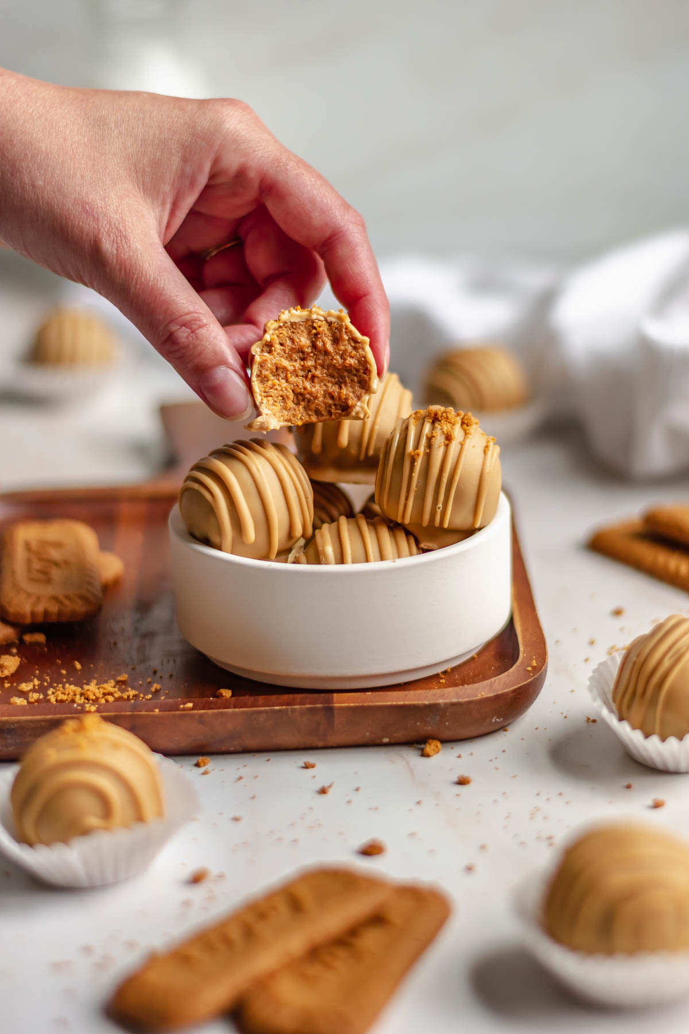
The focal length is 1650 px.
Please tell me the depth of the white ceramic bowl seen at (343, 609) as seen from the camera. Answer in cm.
48.7 cm
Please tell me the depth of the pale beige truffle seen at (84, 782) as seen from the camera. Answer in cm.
42.7 cm
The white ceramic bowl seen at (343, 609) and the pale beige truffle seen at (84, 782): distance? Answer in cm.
9.9 cm
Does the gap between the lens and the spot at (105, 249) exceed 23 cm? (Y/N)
Y
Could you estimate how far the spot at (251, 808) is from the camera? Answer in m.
0.468 m
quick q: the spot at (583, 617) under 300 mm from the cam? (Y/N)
N
